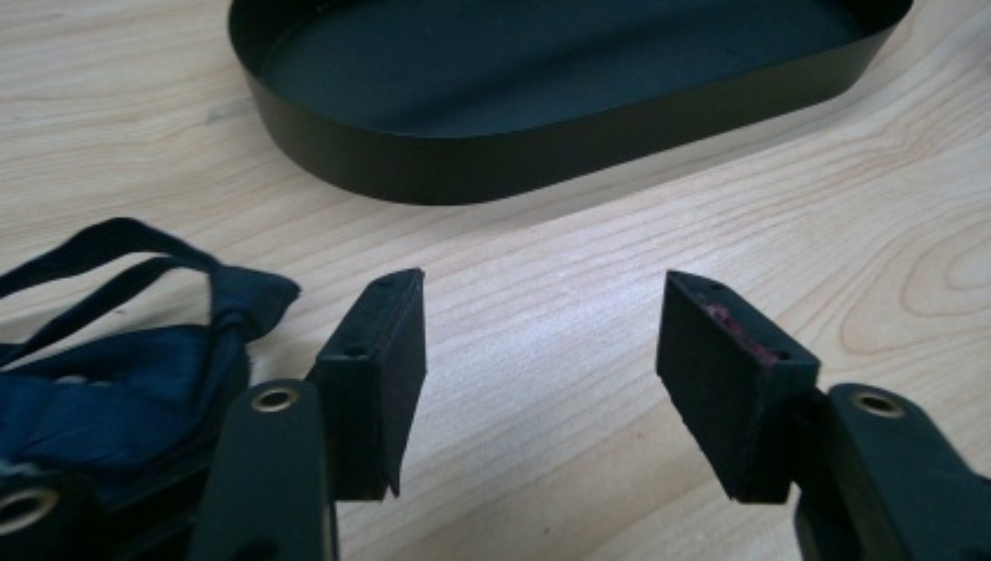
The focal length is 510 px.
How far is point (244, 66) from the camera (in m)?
0.165
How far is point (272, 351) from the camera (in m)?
0.142
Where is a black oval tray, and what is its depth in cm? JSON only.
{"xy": [442, 101], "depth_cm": 20.4}
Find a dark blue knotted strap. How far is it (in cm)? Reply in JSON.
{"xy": [101, 426], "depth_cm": 10.6}
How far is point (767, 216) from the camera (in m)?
0.181
